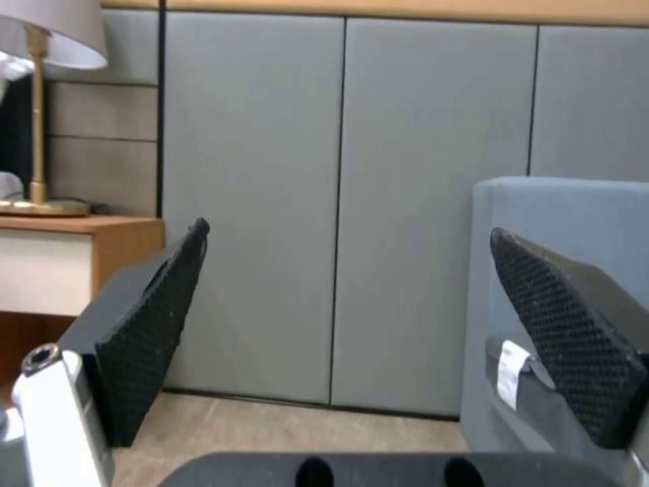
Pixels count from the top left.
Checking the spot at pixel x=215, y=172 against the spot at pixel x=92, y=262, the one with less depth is the spot at pixel x=92, y=262.
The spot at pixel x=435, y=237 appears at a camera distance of 96.9cm.
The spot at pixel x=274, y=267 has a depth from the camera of 100.7cm.
